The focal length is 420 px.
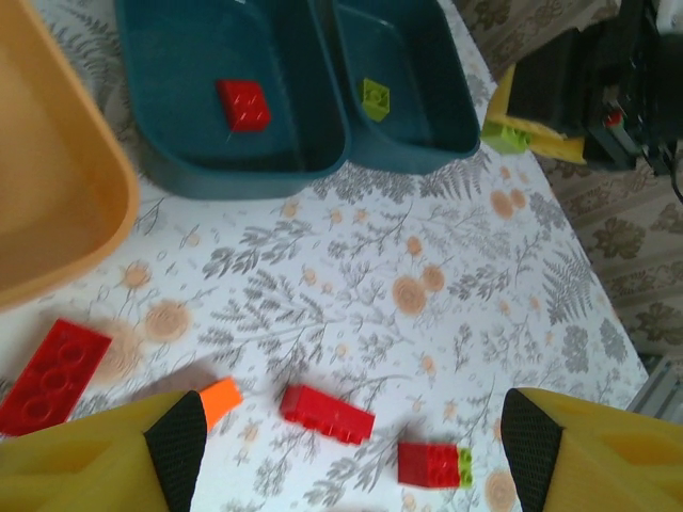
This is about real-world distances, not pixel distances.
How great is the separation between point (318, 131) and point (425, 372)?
0.786 ft

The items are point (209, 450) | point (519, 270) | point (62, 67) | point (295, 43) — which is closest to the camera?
point (62, 67)

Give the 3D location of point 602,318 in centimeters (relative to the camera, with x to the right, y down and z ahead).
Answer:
(35.5, 8.5, 56.8)

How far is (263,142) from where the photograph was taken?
373mm

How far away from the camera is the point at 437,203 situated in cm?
47.2

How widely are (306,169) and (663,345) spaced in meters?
0.60

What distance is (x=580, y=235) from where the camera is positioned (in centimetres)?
66.8

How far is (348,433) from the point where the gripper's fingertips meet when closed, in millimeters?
226

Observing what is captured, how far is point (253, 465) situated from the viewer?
286 mm

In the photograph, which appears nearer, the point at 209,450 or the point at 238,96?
the point at 209,450

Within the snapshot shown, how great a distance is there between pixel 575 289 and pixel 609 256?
5.47 inches

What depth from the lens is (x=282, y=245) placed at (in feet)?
1.16

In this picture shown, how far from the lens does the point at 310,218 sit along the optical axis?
14.85 inches

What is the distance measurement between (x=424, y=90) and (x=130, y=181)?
1.255 ft

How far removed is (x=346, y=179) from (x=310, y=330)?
0.16 meters

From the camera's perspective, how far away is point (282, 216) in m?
0.36

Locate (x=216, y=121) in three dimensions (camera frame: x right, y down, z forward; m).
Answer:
(-0.111, -0.117, 0.357)

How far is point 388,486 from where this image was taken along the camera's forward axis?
0.33 m

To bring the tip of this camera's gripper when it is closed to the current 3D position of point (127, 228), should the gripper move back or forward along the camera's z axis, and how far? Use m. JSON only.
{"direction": "forward", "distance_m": 0.140}

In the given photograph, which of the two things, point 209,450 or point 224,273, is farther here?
point 224,273

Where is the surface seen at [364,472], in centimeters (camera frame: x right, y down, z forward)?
(1.5, 17.0, 32.5)

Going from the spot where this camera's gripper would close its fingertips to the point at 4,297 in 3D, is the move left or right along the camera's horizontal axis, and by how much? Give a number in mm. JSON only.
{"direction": "left", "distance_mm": 163}

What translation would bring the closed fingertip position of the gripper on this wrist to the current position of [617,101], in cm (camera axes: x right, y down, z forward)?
(14.0, -11.5, 12.0)

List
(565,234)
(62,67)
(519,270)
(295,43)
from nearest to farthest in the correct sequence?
(62,67) → (295,43) → (519,270) → (565,234)

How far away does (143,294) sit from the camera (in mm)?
287

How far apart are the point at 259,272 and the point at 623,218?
1.840ft

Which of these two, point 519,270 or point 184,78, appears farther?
point 519,270
